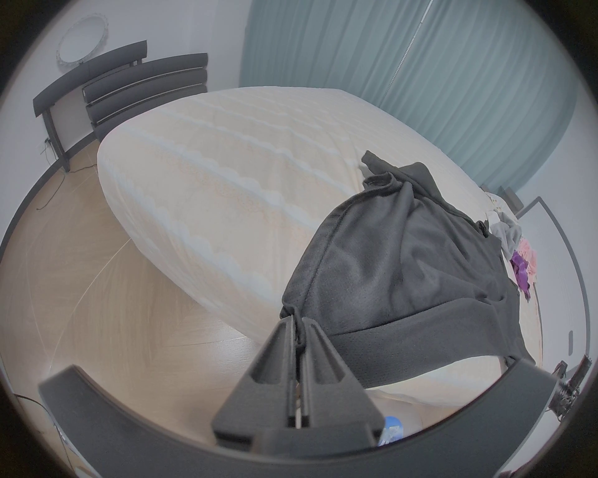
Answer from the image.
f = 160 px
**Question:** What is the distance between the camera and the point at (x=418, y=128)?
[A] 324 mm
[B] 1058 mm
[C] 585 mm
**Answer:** B

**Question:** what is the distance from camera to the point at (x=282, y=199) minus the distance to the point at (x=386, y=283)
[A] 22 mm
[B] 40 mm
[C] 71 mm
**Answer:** B

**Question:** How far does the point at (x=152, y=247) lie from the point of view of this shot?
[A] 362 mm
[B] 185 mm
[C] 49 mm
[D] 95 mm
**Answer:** B

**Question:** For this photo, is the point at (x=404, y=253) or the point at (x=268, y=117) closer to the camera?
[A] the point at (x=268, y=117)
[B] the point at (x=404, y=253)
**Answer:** B

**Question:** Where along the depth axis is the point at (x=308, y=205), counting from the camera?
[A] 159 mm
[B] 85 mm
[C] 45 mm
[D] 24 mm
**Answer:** A

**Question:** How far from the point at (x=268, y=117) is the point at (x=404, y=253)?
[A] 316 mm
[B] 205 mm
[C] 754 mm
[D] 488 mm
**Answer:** A

